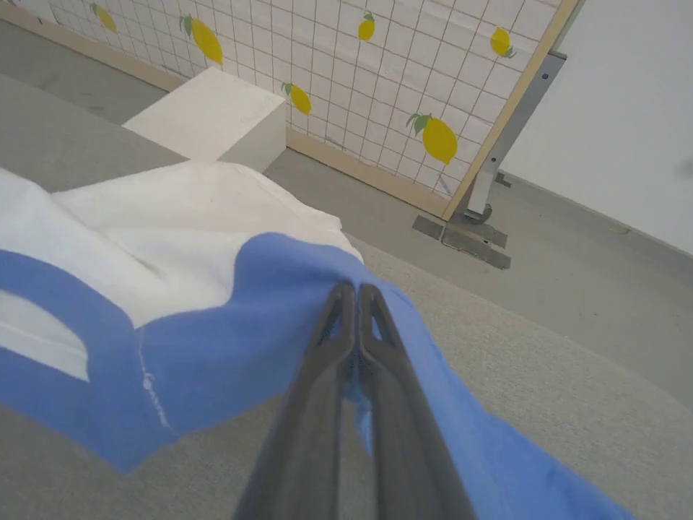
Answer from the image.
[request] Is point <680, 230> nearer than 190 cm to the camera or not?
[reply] yes
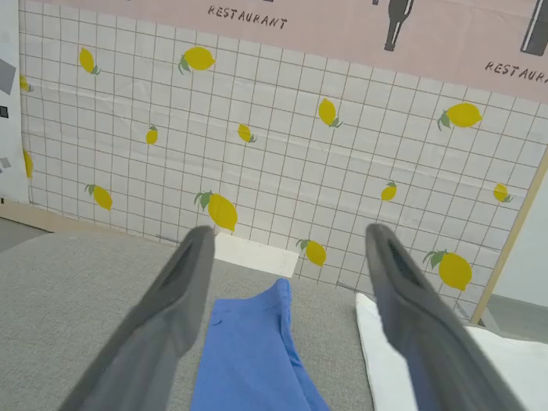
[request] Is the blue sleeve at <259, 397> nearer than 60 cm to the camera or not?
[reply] yes
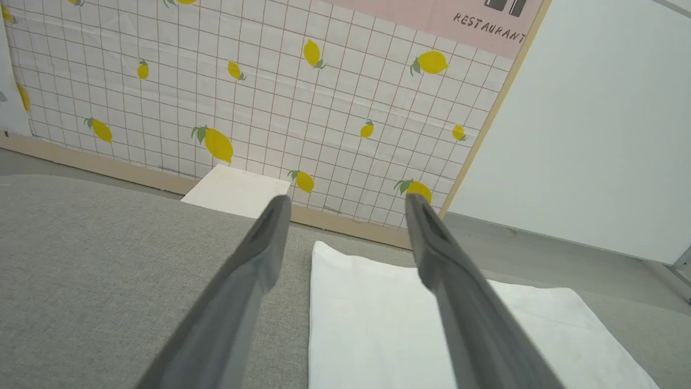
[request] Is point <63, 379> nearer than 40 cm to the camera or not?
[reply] yes
